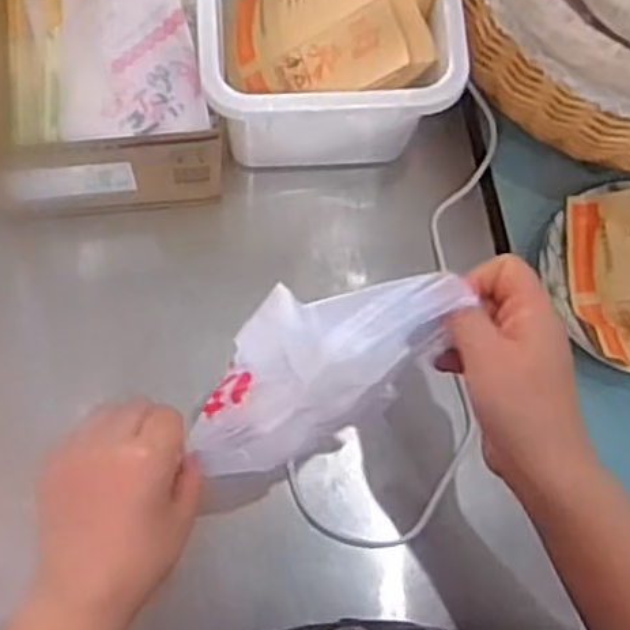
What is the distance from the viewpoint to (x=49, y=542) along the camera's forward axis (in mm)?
428

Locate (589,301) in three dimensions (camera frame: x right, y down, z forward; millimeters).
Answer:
(203, -11, 678)

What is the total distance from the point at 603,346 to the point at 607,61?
202 millimetres

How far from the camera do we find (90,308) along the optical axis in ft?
2.178

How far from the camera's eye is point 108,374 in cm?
66.1

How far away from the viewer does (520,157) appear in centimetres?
72.3

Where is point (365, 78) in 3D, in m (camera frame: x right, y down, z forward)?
(0.036, -0.174, 0.650)

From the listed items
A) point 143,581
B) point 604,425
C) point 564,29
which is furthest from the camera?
point 604,425

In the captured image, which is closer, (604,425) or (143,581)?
(143,581)

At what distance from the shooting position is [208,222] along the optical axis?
0.690 m

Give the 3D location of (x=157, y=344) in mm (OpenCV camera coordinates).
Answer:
(-122, 23, 670)

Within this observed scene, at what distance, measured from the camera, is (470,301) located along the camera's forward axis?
1.577 feet

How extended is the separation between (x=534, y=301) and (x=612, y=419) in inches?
11.15

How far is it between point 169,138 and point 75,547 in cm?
29.9

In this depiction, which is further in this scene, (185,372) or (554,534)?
(185,372)

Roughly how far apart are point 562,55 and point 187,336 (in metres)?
0.330

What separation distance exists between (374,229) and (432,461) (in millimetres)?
183

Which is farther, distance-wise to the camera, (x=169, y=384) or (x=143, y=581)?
(x=169, y=384)

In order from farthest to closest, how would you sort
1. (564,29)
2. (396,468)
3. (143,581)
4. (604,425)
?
(604,425) > (396,468) > (564,29) > (143,581)

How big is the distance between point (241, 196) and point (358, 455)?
8.71 inches

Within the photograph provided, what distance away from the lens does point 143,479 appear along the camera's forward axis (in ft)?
1.408

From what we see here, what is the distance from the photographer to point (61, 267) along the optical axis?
26.12 inches

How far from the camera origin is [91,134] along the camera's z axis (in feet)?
2.123
